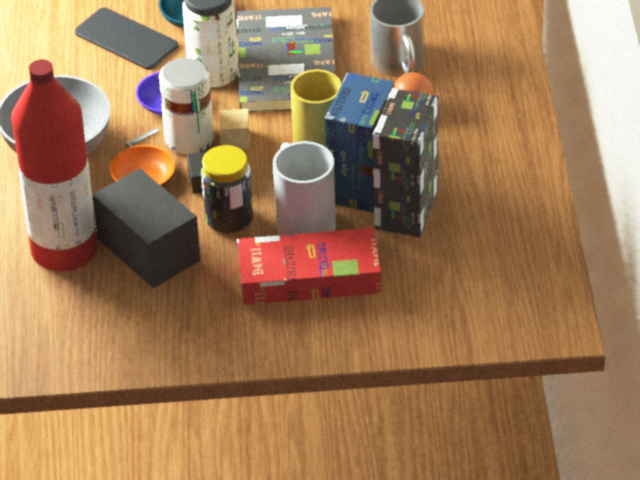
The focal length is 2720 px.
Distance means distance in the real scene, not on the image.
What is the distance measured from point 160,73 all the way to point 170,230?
265 millimetres

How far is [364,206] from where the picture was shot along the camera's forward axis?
11.756ft

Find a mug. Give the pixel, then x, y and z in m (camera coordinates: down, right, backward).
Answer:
[304,189], at (-0.065, -0.020, -3.475)

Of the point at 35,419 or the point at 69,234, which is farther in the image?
the point at 35,419

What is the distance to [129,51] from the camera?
3.823m

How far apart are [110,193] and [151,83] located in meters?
0.299

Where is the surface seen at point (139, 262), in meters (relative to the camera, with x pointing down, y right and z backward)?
(0.029, -0.232, -3.491)

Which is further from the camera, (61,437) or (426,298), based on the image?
(61,437)

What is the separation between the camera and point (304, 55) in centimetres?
378.8

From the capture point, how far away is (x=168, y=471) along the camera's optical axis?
14.735 ft

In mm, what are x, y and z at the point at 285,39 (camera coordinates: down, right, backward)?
(-281, -48, -3814)

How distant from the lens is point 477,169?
364.1cm

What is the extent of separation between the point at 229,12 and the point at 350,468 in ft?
3.478

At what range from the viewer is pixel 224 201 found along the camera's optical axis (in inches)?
138.53

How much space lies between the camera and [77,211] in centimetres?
346.3

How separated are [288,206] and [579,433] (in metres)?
0.856

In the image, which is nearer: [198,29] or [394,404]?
[198,29]

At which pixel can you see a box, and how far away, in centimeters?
[355,138], 350.3 centimeters

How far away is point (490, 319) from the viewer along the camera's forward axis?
344.1cm
